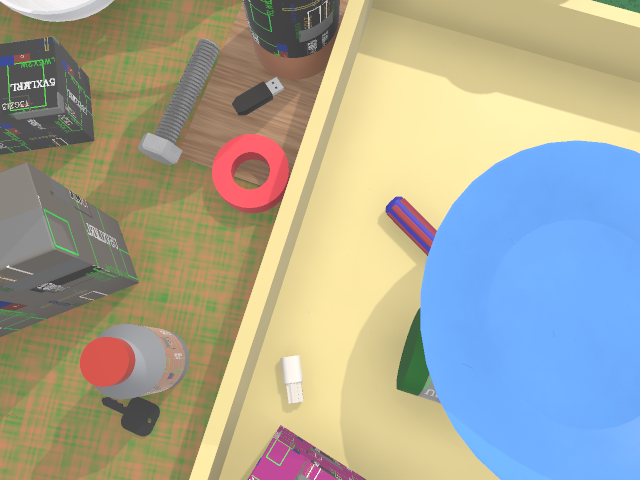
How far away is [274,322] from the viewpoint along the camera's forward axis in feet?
1.626

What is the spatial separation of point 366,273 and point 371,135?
0.392 feet

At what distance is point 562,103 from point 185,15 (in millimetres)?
343

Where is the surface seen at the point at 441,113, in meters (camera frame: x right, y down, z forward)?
(0.105, -0.109, 0.528)

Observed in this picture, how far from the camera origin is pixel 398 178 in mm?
518

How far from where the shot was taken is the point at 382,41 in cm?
54.1

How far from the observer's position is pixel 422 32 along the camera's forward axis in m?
0.543

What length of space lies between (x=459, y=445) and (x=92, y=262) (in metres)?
0.306

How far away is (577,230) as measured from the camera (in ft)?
1.463

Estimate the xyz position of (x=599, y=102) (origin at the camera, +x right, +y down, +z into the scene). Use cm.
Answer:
(24.2, -11.9, 52.9)

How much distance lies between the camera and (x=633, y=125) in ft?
1.723

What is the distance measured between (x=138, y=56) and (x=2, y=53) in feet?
0.375

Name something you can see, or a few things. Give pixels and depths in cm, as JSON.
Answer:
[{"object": "plug", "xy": [257, 96], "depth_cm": 52.4}]

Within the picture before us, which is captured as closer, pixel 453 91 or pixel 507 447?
pixel 507 447

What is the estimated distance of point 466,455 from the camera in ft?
1.560

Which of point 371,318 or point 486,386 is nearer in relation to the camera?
point 486,386

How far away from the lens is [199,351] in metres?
0.497

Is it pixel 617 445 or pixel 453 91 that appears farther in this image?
pixel 453 91
